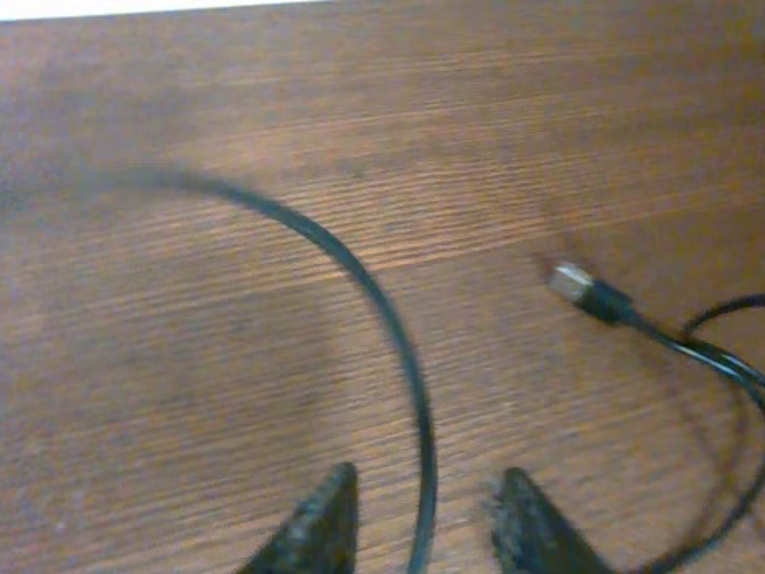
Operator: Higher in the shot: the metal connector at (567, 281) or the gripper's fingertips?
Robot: the metal connector at (567, 281)
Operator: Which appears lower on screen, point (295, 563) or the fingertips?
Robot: point (295, 563)
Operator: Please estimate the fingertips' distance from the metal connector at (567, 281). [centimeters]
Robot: 12.9 cm
